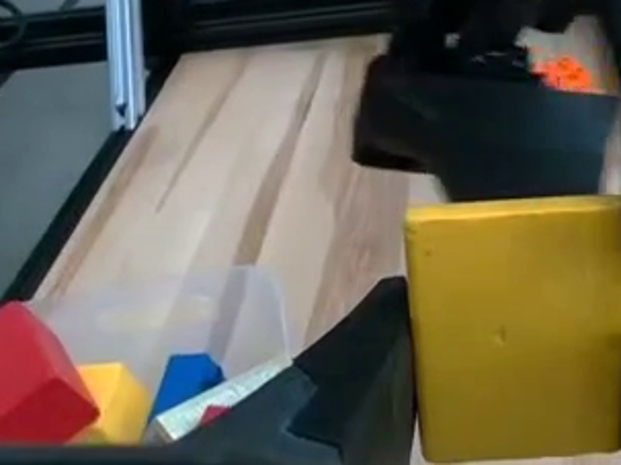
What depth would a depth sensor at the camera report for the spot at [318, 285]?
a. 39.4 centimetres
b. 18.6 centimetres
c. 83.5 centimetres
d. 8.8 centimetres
a.

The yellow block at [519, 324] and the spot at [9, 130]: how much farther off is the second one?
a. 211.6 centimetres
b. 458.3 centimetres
a.

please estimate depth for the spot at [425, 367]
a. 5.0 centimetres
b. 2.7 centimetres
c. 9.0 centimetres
c.

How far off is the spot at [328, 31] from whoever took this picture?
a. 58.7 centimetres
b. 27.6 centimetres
a.

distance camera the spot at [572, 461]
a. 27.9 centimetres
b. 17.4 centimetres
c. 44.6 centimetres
a.

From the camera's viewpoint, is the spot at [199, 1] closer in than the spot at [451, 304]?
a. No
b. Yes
a.

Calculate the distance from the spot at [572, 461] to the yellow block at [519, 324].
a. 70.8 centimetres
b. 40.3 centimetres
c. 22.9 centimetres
c.

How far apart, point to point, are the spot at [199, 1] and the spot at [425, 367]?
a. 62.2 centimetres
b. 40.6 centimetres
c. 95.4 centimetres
a.

